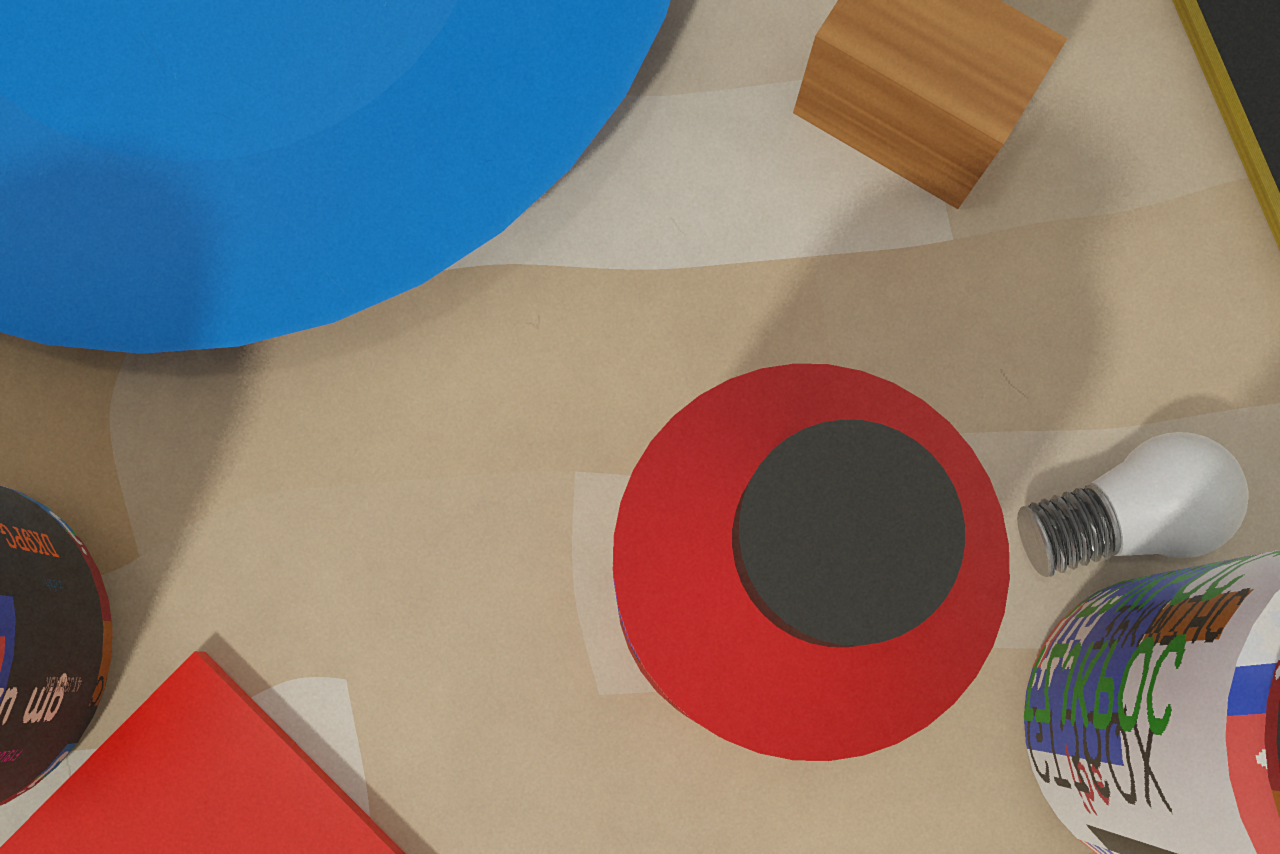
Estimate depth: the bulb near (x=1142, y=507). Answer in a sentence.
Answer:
The camera's distance to the bulb near (x=1142, y=507) comes out to 30.7 centimeters.
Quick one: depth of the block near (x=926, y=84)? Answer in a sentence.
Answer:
Looking through the camera, the block near (x=926, y=84) is about 30.3 centimeters away.
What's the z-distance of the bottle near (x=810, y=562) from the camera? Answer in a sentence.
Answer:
The range from the camera to the bottle near (x=810, y=562) is 18.8 centimeters.
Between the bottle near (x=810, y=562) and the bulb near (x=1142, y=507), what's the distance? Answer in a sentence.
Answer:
Taking depth into account, the bottle near (x=810, y=562) and the bulb near (x=1142, y=507) are 14.6 centimeters apart.
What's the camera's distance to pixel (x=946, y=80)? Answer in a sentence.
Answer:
The range from the camera to pixel (x=946, y=80) is 30.4 centimeters.
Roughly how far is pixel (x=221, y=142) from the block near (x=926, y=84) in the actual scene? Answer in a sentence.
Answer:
Pixel (x=221, y=142) and the block near (x=926, y=84) are 16.5 centimeters apart.
